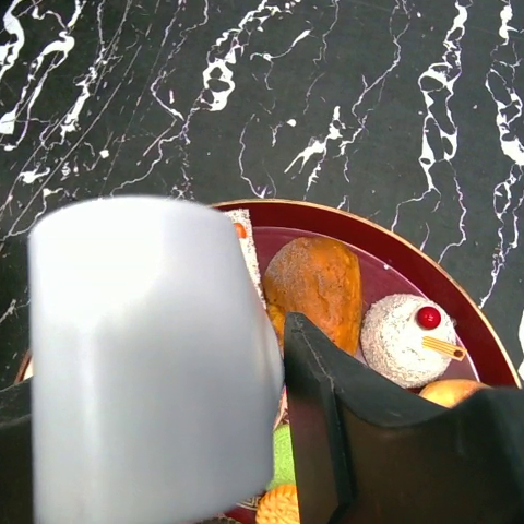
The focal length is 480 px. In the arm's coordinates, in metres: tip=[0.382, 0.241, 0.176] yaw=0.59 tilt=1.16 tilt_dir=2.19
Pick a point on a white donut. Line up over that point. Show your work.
White donut: at (408, 365)
Spot straight below the gripper: (216, 322)
Error right in the picture ≈ 0.094 m
Error up in the picture ≈ -0.005 m
Picture right, in the arm's axes = (cos(yaw), sin(yaw)) = (cos(0.59), sin(0.59)) = (0.831, 0.556)
Picture up, in the arm's axes = (-sin(yaw), cos(yaw)) = (-0.556, 0.831)
Move = error right × picture right + error up × picture up = 0.094 × (0.831, 0.556) + (-0.005) × (-0.556, 0.831) = (0.081, 0.048) m
New position = tip + move = (0.382, 0.241) + (0.081, 0.048) = (0.463, 0.289) m
Distance to move = √(0.081² + 0.048²) = 0.094 m
Lined up already (within 0.02 m)? 0.094 ≥ 0.02, so no
